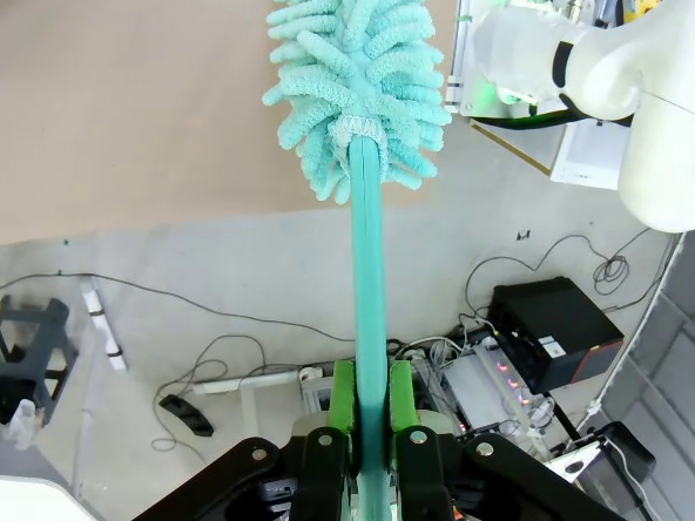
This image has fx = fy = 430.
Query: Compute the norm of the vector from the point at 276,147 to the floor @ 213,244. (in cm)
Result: Looks like 110.2 cm.
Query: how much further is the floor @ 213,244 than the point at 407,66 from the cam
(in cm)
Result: Looks like 133.5 cm.
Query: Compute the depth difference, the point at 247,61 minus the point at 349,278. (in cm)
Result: Close to -130.3 cm.
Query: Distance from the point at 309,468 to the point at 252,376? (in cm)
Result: About 189.3 cm, straight-line.
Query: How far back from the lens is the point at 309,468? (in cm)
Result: Looks like 9.3 cm.
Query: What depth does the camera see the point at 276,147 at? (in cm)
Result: Approximately 44.8 cm.
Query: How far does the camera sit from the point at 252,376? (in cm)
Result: About 187.5 cm from the camera.
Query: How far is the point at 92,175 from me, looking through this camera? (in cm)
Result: It's 40.5 cm away.
